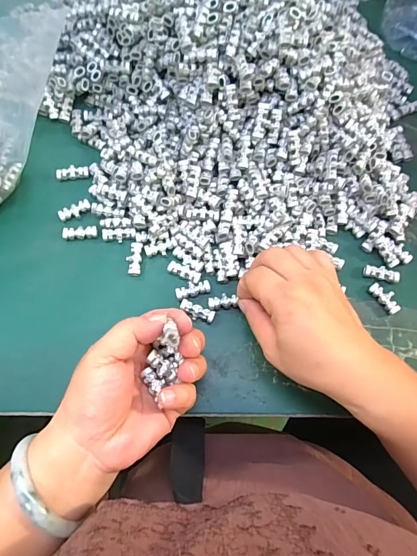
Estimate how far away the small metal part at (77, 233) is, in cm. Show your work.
Edge pixels: (62, 234), (98, 232)
Real size ≈ 3.3 cm
Size in pixels = √((98 - 62)² + (234 - 232)²) = 36 px
Focal length ≈ 380 px
Distance = focal length × real size / size in pixels = 380 × 3.3 / 36 = 34.8 cm
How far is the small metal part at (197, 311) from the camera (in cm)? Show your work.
Edge pixels: (179, 305), (213, 319)
Real size ≈ 3.1 cm
Size in pixels = √((213 - 179)² + (319 - 305)²) = 37 px
Distance = focal length × real size / size in pixels = 380 × 3.1 / 37 = 31.8 cm
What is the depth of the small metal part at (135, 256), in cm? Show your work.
Edge pixels: (135, 241), (132, 276)
Real size ≈ 3.0 cm
Size in pixels = √((135 - 132)² + (276 - 241)²) = 35 px
Distance = focal length × real size / size in pixels = 380 × 3.0 / 35 = 32.6 cm
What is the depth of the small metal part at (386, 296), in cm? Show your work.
Edge pixels: (372, 283), (399, 311)
Real size ≈ 3.3 cm
Size in pixels = √((399 - 372)² + (311 - 283)²) = 39 px
Distance = focal length × real size / size in pixels = 380 × 3.3 / 39 = 32.2 cm
